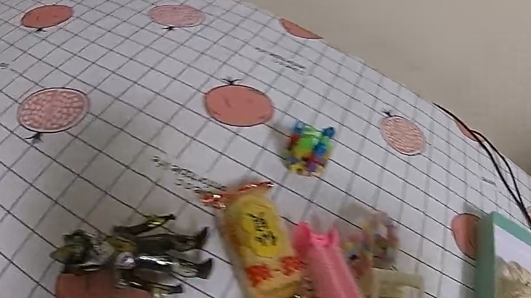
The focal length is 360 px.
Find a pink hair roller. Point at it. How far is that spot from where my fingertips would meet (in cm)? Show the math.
Where the fingertips would meet: pixel (282, 293), depth ≈ 13.1 cm
Pink hair roller: pixel (338, 292), depth ≈ 22.0 cm
Ahead = object depth - fingertip depth = 22.0 - 13.1 = 8.9 cm
Right of the fingertips ≈ 3.5 cm
Down from the fingertips ≈ 2.4 cm
Distance = sqrt(ahead^2 + right^2 + down^2) = sqrt(8.9^2 + 3.5^2 + 2.4^2) = 9.9 cm
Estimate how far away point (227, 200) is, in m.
0.256
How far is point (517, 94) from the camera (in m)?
0.469
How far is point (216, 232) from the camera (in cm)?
26.4
